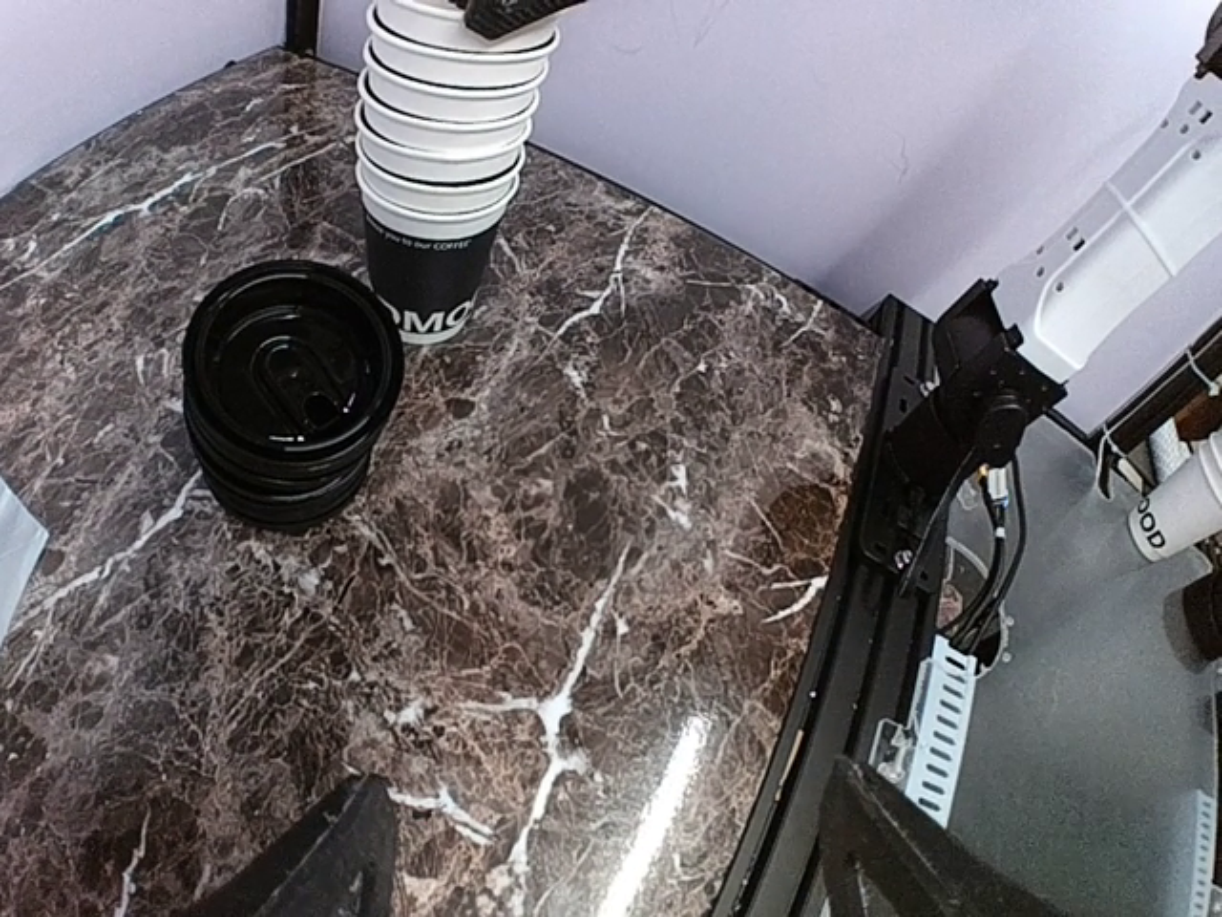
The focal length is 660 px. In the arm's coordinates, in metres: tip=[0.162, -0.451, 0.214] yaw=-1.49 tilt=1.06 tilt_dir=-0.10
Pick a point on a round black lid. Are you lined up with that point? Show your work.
Round black lid: pixel (291, 348)
Spot straight below the gripper: (475, 841)
Offset right in the picture ~ -0.101 m
Offset up in the picture ~ 0.172 m
Picture right, in the arm's axes = (cos(yaw), sin(yaw)) = (cos(-1.49), sin(-1.49)) = (0.081, -0.997)
Picture up, in the arm's axes = (-sin(yaw), cos(yaw)) = (0.997, 0.081)
Move = offset right * picture right + offset up * picture up = -0.101 * (0.081, -0.997) + 0.172 * (0.997, 0.081) = (0.163, 0.115) m
New position = tip + move = (0.162, -0.451) + (0.163, 0.115) = (0.325, -0.336) m
Length of the move = sqrt(0.163**2 + 0.115**2) = 0.199 m
Lined up (within 0.02 m)? 0.199 >= 0.02, so no
